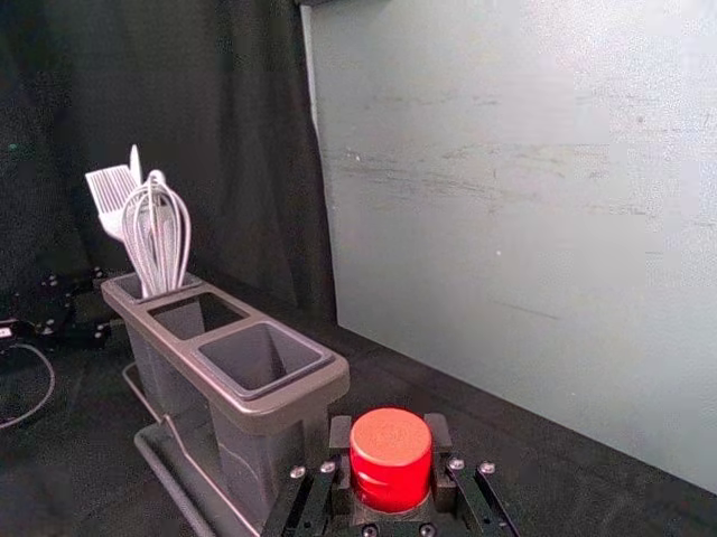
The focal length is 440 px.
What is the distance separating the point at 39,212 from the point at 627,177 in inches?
36.28

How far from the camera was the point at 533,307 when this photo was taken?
74.3 cm

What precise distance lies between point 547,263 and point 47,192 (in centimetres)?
84.5

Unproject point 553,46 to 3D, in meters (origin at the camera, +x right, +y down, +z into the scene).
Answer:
(0.266, -0.304, 0.594)

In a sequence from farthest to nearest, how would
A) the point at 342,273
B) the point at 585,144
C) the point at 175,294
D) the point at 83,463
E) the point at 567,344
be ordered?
the point at 342,273
the point at 567,344
the point at 585,144
the point at 83,463
the point at 175,294

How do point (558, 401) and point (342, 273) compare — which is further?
point (342, 273)

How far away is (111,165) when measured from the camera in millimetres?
807

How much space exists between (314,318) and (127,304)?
0.359 metres

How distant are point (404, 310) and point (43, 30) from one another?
2.672 ft

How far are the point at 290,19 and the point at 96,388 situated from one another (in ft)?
2.493

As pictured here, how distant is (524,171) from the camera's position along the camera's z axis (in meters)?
0.679

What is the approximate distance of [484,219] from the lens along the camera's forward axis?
756mm

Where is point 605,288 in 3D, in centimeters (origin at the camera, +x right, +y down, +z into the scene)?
(36.6, 2.7, 64.8)

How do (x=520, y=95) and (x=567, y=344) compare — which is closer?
(x=520, y=95)

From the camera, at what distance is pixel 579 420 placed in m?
0.748

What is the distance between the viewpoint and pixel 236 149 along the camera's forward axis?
931mm

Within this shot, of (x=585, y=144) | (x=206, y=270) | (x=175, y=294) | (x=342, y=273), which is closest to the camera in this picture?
(x=175, y=294)

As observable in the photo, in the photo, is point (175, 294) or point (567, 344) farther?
point (567, 344)

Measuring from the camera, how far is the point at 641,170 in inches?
22.29

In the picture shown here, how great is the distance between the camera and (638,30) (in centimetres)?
52.4

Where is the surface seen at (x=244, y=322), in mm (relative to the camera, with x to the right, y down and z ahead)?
(-68, 32, 266)

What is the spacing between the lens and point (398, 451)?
12.5 centimetres

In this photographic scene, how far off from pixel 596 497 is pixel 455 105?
0.596 meters
